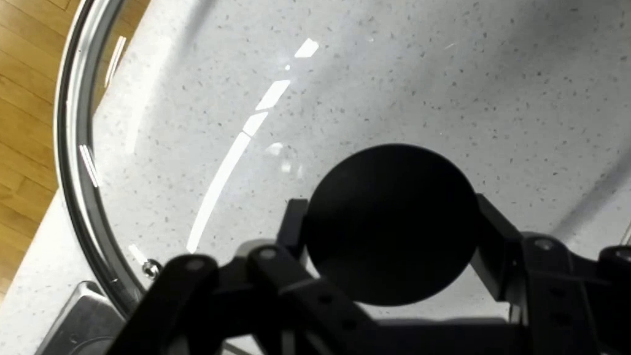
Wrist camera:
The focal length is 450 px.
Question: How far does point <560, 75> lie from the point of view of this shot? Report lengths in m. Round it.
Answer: 0.28

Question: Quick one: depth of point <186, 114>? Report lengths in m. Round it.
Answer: 0.28

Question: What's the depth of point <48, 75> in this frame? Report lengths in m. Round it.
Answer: 1.12

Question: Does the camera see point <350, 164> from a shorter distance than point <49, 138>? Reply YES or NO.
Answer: YES

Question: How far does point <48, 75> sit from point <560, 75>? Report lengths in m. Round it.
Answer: 1.20

